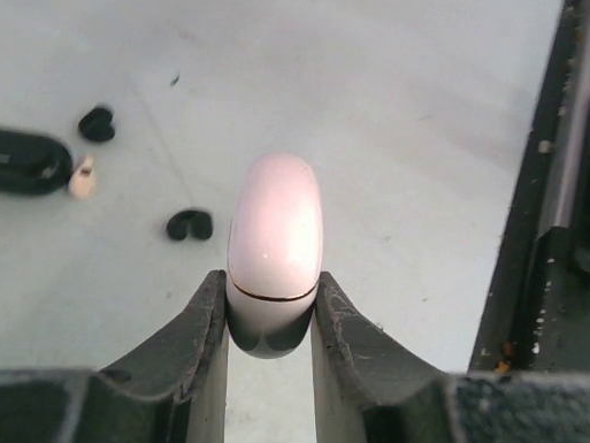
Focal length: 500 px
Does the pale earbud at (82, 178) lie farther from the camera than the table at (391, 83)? No.
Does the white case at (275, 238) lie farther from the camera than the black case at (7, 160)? No.
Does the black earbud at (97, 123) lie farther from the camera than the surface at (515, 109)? No.
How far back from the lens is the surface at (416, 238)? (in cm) 32.1 centimeters.
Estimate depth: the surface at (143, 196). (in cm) 29.5 centimeters.
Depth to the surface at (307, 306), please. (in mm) 119 millimeters.
